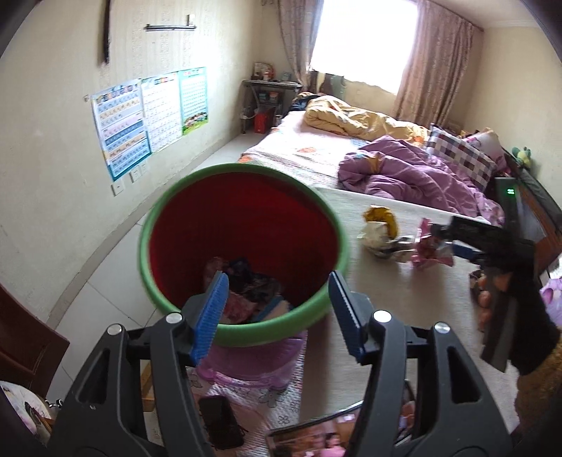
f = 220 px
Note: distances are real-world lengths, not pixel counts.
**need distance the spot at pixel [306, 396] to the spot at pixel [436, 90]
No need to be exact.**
120 in

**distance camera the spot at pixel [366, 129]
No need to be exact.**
62 in

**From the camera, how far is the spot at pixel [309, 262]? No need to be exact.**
12 in

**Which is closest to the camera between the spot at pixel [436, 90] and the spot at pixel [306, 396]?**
the spot at pixel [306, 396]

